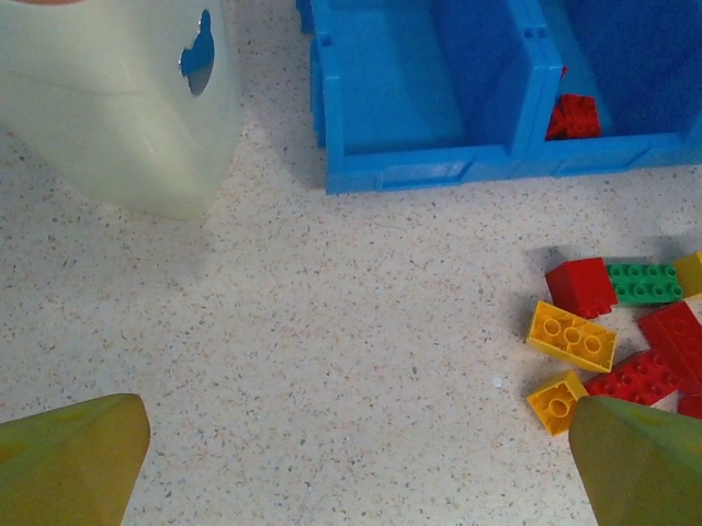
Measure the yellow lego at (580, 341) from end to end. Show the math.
Actual size ~ 6.2 cm
Edges: (532, 322), (613, 355)
Size in the image = sqrt((613 - 532)**2 + (355 - 322)**2) = 87 px
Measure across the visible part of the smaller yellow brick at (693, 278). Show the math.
Actual size ~ 3.1 cm
Edges: (687, 257), (698, 294)
Size in the image = sqrt((698 - 687)**2 + (294 - 257)**2) = 39 px
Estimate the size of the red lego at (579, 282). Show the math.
Actual size ~ 4.6 cm
Edges: (572, 261), (591, 318)
Size in the image = sqrt((591 - 572)**2 + (318 - 261)**2) = 60 px
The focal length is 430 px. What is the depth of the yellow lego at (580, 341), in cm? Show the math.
Depth = focal length * actual size / size in the image = 430 * 6.2 / 87 = 30.6 cm
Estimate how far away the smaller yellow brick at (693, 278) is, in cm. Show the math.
Depth = focal length * actual size / size in the image = 430 * 3.1 / 39 = 34.2 cm
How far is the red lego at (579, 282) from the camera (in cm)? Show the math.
Depth = focal length * actual size / size in the image = 430 * 4.6 / 60 = 33.0 cm
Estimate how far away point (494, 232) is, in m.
0.365
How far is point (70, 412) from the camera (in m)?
0.081
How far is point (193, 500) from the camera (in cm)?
27.7
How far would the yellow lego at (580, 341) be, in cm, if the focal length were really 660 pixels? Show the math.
Depth = focal length * actual size / size in the image = 660 * 6.2 / 87 = 47.0 cm
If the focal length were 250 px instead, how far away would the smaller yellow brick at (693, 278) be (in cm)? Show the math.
Depth = focal length * actual size / size in the image = 250 * 3.1 / 39 = 19.9 cm
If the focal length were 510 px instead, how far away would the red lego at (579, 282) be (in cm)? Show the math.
Depth = focal length * actual size / size in the image = 510 * 4.6 / 60 = 39.1 cm
